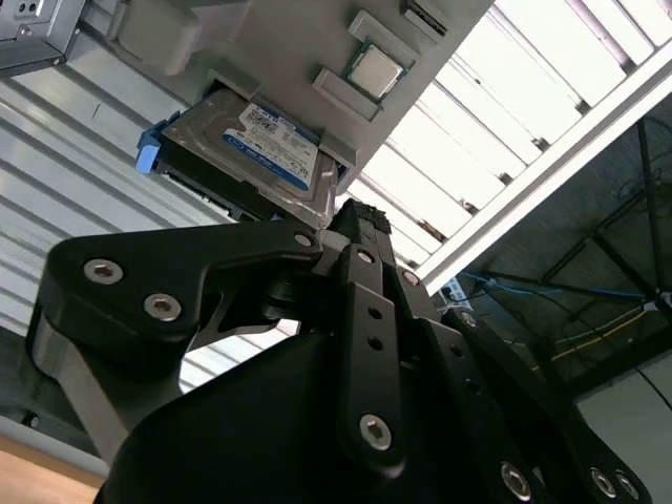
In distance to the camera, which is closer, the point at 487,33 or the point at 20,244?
the point at 487,33

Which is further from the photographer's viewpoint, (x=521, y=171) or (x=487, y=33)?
(x=521, y=171)

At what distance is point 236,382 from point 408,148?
32.1cm

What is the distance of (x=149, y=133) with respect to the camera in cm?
20.3

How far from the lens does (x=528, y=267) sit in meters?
1.39

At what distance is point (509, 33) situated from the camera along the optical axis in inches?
12.21

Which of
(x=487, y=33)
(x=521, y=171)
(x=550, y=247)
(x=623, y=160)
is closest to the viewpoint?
(x=487, y=33)

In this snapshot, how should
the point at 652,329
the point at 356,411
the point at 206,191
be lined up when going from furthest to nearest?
the point at 652,329
the point at 206,191
the point at 356,411

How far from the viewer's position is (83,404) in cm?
7.0

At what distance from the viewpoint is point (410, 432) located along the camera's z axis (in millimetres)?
75

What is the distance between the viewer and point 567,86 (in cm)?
32.9

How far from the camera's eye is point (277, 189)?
23.0 centimetres

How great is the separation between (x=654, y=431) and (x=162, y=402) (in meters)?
1.72

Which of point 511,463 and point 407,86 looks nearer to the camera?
point 511,463

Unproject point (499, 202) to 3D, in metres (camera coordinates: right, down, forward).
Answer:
(0.152, -0.044, 0.382)

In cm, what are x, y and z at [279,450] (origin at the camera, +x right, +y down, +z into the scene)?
(-0.8, 3.0, 6.2)

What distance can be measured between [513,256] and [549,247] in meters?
0.11

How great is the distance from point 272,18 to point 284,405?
12.15 inches

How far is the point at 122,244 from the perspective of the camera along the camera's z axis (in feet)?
0.26

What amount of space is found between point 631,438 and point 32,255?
5.524ft

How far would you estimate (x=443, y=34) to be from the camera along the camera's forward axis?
0.28 m

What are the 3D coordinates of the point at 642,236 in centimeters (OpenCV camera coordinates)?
(95.2, -4.1, 127.3)

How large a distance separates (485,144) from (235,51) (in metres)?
0.22
